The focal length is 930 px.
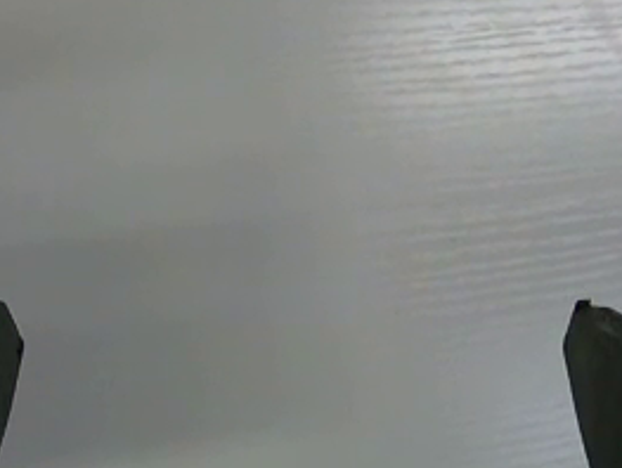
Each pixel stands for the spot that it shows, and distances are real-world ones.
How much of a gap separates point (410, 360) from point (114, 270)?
101mm

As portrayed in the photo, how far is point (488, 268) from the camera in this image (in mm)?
305

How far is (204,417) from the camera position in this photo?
1.004 ft

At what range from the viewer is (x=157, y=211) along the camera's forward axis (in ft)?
0.96

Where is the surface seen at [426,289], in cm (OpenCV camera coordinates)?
(3.8, 1.8, 30.4)

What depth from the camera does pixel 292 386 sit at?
0.31 metres

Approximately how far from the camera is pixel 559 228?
11.97 inches

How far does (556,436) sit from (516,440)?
14 mm

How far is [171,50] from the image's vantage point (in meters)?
0.28

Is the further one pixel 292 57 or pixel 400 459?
pixel 400 459

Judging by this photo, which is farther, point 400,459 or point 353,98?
point 400,459

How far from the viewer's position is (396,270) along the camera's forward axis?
0.992ft

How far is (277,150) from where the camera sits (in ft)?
0.96

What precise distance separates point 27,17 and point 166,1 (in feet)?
0.14

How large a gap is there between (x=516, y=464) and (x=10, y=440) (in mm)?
168

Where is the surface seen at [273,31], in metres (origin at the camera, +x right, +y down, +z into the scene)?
(-0.012, -0.063, 0.287)

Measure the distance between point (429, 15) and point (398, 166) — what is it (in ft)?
0.16

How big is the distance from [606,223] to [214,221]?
129mm

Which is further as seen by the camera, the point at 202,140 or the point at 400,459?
the point at 400,459

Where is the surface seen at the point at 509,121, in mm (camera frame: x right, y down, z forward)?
(64, -36, 297)

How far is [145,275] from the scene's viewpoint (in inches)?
11.68
